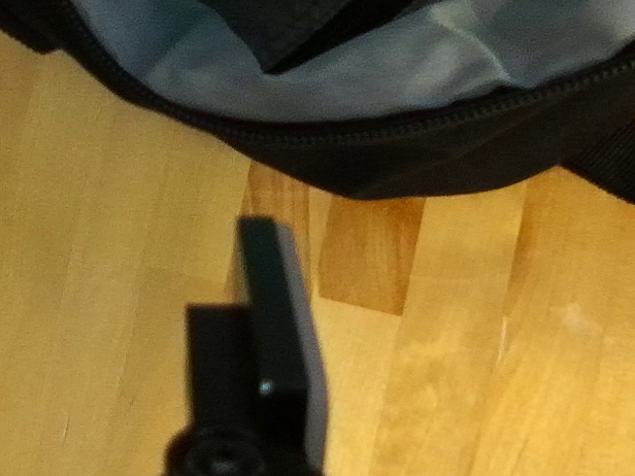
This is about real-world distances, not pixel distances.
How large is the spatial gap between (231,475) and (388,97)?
0.152 metres

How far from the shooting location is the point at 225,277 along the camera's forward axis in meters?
0.348

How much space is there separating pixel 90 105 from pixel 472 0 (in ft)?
0.475

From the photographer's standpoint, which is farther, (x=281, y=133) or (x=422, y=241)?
(x=422, y=241)

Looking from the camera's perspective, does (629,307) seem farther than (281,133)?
Yes

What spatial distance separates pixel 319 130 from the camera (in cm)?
24.2

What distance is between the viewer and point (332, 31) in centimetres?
33.4

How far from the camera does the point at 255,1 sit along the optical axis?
0.336m

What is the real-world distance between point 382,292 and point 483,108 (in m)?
0.110

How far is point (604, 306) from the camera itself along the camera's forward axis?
32.5cm

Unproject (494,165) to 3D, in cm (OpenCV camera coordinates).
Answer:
(4.1, -1.8, 26.6)

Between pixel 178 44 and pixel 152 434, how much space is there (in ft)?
0.459

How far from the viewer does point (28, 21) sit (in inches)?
10.64

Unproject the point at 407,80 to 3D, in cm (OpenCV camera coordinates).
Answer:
(1.9, -3.5, 24.7)

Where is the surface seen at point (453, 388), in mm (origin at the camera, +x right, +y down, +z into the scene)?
(39, 44, 332)

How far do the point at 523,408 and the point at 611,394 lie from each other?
0.024 m

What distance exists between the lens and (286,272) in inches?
5.15

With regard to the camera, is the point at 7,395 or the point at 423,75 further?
the point at 7,395

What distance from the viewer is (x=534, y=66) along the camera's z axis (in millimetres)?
240

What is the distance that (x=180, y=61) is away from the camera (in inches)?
10.24

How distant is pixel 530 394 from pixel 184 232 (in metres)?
0.116
